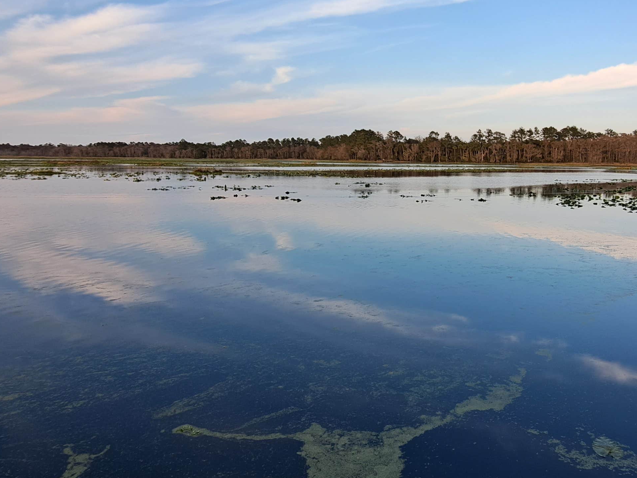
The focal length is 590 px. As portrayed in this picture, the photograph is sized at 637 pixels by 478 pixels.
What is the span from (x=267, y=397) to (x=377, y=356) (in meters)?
1.91

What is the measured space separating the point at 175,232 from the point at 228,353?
1273 cm

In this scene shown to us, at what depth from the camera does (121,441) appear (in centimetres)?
631

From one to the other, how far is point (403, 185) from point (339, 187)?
6530 millimetres

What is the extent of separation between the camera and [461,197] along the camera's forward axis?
117 ft

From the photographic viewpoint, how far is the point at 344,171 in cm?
7841

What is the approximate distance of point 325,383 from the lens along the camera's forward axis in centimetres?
767

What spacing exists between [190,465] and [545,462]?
3.27 metres

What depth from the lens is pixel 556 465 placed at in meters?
5.44

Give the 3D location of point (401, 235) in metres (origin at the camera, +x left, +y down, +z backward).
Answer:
(-2.86, -0.12, -19.59)

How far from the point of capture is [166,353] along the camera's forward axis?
29.1 ft

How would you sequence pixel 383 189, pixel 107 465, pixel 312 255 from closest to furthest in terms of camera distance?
pixel 107 465 → pixel 312 255 → pixel 383 189

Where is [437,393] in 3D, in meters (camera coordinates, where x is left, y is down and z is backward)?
(-1.49, 1.85, -7.23)

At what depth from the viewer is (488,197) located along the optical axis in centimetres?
3544

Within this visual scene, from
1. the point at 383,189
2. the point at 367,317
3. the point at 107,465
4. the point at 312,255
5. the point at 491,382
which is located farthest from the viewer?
the point at 383,189

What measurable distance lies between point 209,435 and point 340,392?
66.7 inches

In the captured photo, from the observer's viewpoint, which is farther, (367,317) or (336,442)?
(367,317)

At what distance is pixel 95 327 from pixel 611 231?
1735cm

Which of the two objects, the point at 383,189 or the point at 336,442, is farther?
the point at 383,189

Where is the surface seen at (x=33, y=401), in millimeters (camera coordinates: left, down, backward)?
(3146, 1799, -7388)

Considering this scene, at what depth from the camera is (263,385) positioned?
7649 mm

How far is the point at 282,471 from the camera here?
5.65m

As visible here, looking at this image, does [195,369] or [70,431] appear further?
[195,369]
